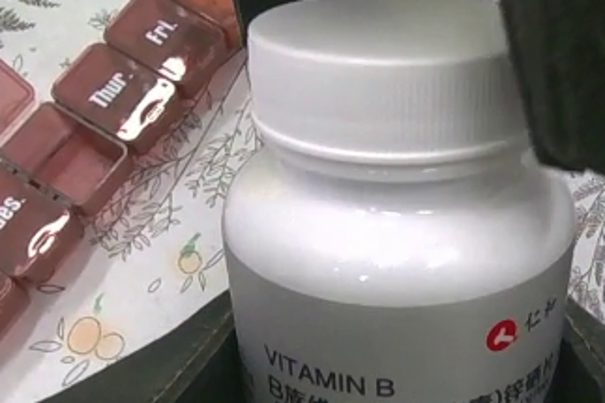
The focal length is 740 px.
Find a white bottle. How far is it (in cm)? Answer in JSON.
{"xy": [399, 229], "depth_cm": 8.8}
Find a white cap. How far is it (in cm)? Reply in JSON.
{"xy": [396, 77], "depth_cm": 8.1}
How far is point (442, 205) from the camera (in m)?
0.089
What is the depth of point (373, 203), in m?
0.088
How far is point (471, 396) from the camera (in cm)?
9.4
